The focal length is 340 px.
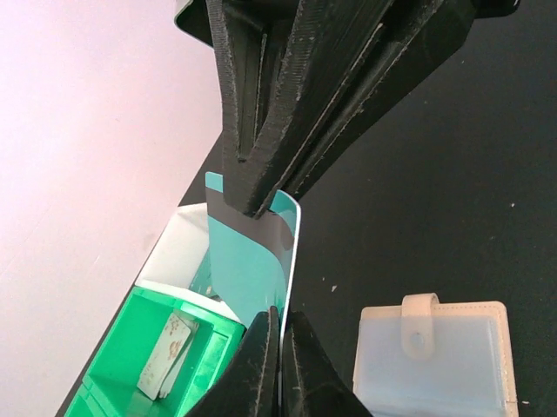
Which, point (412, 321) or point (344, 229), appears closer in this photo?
point (412, 321)

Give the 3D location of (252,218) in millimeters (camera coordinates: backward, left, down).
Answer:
(-113, 9, 2)

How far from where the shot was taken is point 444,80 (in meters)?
0.36

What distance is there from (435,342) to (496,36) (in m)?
0.31

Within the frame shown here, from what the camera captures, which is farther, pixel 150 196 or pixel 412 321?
pixel 150 196

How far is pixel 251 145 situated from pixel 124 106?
65.2 centimetres

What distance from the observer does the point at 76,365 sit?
625 millimetres

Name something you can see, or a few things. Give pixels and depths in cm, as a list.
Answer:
- tan card holder (435,356): 22.4 cm

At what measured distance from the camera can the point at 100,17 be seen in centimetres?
61.9

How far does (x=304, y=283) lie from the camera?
0.35m

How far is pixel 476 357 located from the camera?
0.21 metres

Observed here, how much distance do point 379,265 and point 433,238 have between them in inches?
2.00

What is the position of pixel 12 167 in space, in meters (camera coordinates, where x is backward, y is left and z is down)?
(-0.551, 0.436, -0.072)

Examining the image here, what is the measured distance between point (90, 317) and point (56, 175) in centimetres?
27.0

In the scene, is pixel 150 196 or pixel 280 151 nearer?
pixel 280 151

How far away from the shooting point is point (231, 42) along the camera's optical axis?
0.10 m

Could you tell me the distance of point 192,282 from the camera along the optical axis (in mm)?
483

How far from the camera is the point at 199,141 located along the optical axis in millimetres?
759
